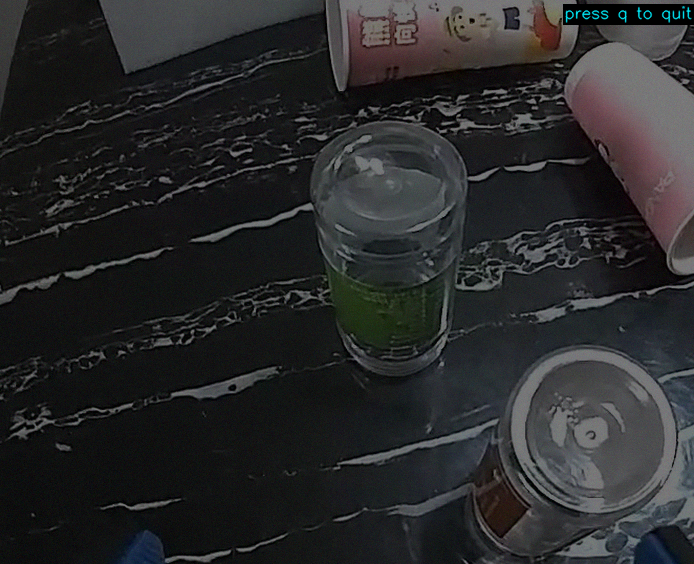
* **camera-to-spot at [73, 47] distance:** 53cm
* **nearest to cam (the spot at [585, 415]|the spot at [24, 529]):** the spot at [585, 415]
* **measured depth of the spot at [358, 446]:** 33cm
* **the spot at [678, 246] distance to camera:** 36cm
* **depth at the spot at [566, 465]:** 19cm
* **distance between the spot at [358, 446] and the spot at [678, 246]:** 23cm
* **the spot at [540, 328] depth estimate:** 35cm
